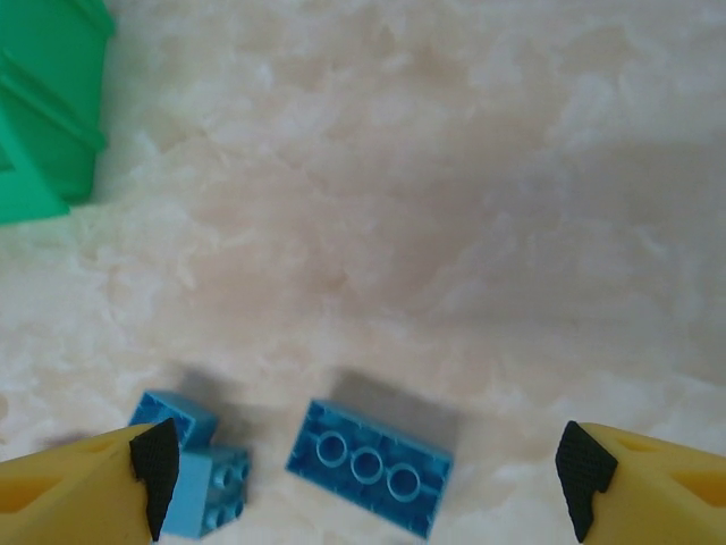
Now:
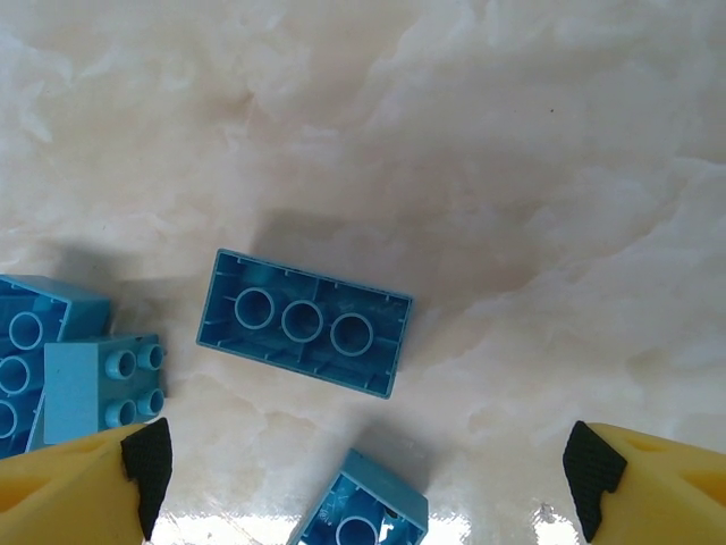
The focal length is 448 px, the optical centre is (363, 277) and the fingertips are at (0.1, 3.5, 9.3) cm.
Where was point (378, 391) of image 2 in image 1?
[419, 534]
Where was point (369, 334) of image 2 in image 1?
[417, 485]
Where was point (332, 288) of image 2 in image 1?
[392, 443]
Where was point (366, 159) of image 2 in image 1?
[427, 339]
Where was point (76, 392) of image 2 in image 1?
[190, 494]
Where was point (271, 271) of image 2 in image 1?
[348, 422]
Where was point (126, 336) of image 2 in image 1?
[226, 451]
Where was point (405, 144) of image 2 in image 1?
[458, 331]
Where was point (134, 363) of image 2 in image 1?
[232, 476]
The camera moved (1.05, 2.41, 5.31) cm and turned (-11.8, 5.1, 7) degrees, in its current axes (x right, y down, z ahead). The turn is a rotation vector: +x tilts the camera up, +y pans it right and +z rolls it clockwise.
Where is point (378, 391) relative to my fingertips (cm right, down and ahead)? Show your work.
Same point in image 1: (419, 534)
Lens distortion: small, but the point shifts too little to triangulate reliably
Estimated depth ≈ 13.4 cm
Right of the camera = (x - centre x) × depth / focal length = (378 - 363) × 13.4 / 448 = 0.4 cm
Down from the camera = (y - centre y) × depth / focal length = (391 - 277) × 13.4 / 448 = 3.4 cm
Offset = (right, down, depth) - fingertips = (0.4, 3.4, 13.4) - (0.1, 3.5, 9.3) = (0.3, -0.1, 4.1) cm
Is that point where the fingertips would close? no
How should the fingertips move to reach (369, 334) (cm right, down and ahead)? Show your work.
Same point in image 1: (417, 485)
Lens distortion: small
Without the rotation = (417, 485) rotated by (11.8, -5.1, -7) degrees = (392, 375)
Disparity in y = 375 - 334 = 41 px
Pixels from centre = 375 - 277 = 98 px
Depth = (focal length × move down - pixels from centre × move ahead) / disparity = (448 × 2.41 - 98 × 5.31) / 41 = (1079.68 - 520.38) / 41 = 559.3 / 41 = 13.6 cm
Right of the camera = (x - centre x) × depth / focal length = (369 - 363) × 13.6 / 448 = 0.2 cm
Down from the camera = (y - centre y) × depth / focal length = (334 - 277) × 13.6 / 448 = 1.7 cm
Offset = (right, down, depth) - fingertips = (0.2, 1.7, 13.6) - (0.1, 3.5, 9.3) = (0.1, -1.8, 4.3) cm
Is that point where the fingertips would close? no
